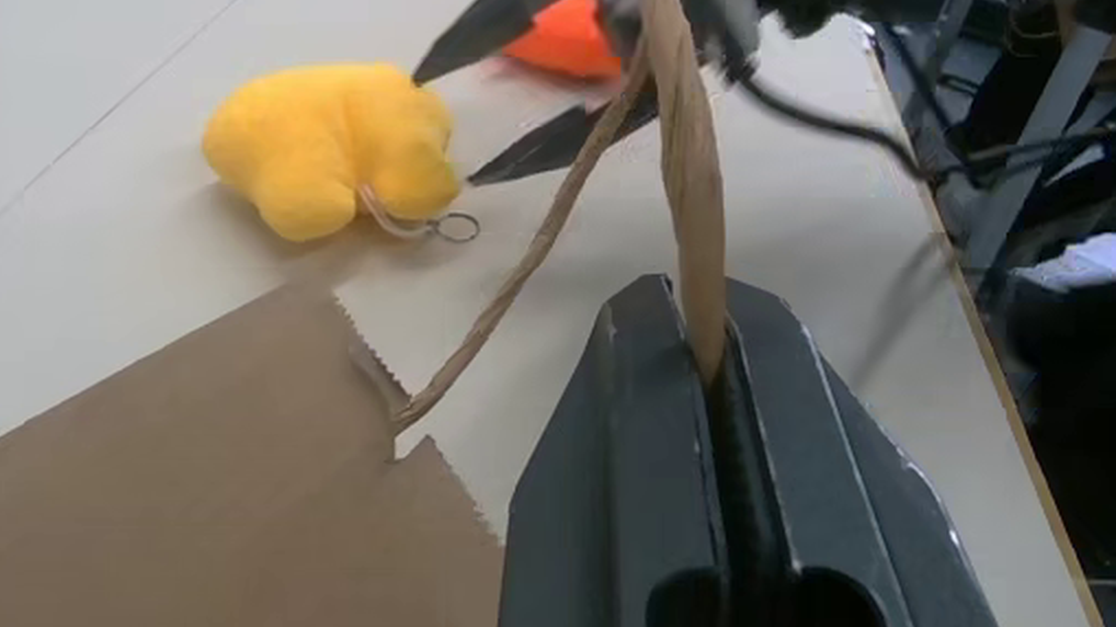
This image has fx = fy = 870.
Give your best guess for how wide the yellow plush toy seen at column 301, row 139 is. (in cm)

10.1 cm

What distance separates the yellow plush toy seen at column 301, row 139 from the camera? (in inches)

13.9 in

